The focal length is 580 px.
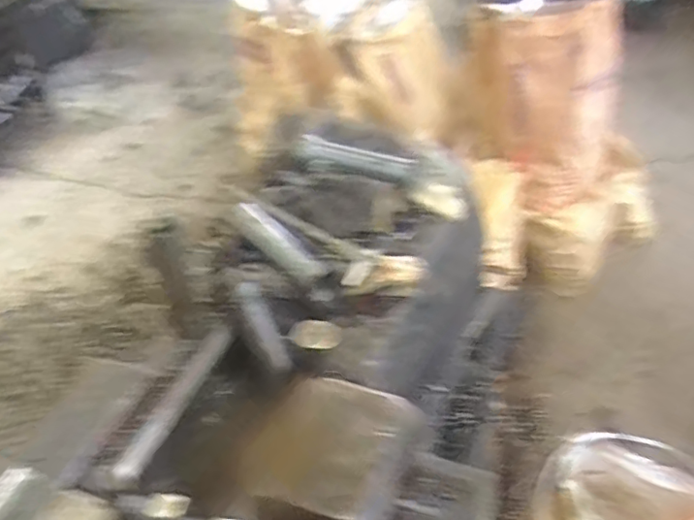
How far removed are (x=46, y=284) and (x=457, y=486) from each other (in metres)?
1.826

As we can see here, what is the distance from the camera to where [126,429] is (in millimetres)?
677

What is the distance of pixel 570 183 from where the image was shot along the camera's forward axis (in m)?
2.054

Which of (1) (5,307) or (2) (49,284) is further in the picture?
(2) (49,284)

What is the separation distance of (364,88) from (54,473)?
5.633 ft

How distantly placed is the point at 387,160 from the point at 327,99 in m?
1.140

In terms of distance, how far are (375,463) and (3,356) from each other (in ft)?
5.008

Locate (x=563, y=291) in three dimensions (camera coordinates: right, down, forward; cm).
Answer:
(77.3, 11.2, 206.7)

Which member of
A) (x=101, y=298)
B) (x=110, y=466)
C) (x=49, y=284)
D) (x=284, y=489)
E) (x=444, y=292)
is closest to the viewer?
(x=284, y=489)

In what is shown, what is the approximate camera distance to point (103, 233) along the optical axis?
2.363 meters

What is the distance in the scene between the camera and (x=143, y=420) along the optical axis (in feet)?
2.289

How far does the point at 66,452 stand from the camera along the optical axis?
0.615 metres

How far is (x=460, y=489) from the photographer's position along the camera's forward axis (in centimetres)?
60.0

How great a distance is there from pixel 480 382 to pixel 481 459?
556 mm

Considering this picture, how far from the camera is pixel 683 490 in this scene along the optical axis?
3.341ft

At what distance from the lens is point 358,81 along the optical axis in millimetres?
2047

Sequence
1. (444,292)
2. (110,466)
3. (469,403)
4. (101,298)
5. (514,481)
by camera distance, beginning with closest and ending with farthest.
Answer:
(110,466), (444,292), (469,403), (514,481), (101,298)

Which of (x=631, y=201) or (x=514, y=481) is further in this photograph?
(x=631, y=201)

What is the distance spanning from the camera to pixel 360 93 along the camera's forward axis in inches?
81.35

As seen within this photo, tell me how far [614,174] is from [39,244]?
2242 mm

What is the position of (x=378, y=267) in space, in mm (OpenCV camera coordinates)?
(44, 10, 805)

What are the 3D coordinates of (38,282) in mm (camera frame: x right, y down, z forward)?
(-1077, 80, 2023)
